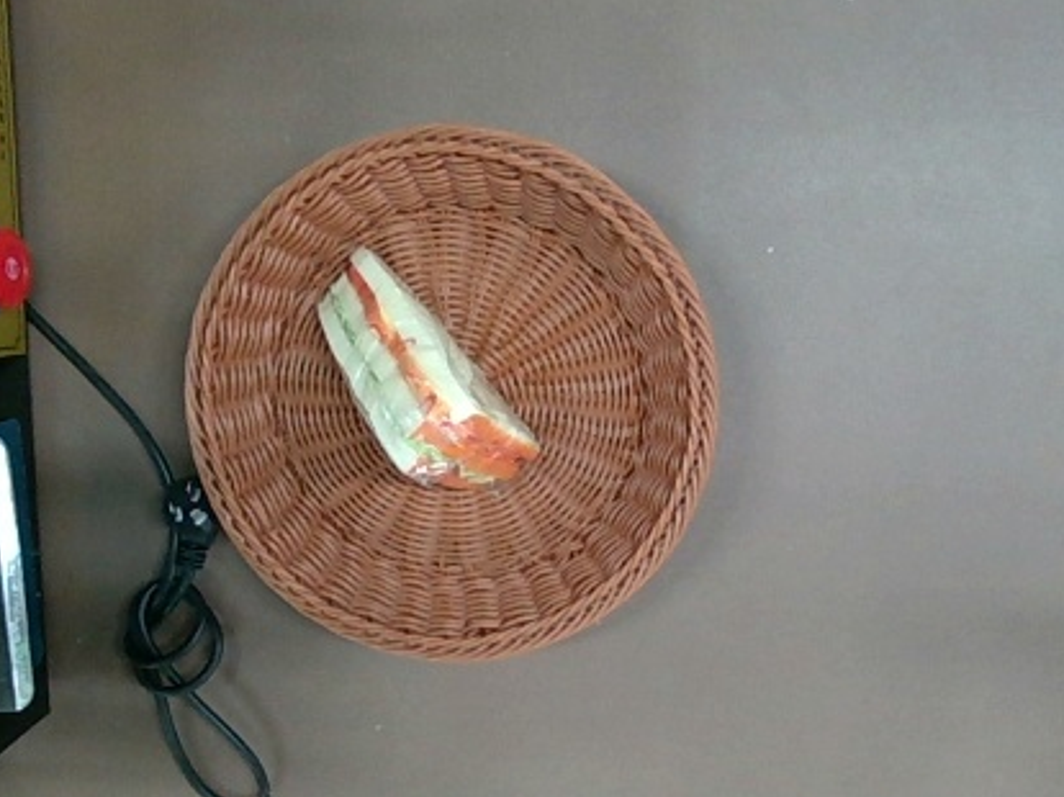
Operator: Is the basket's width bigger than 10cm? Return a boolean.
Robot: true
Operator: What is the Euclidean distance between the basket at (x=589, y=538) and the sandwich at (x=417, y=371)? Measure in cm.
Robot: 16.1cm
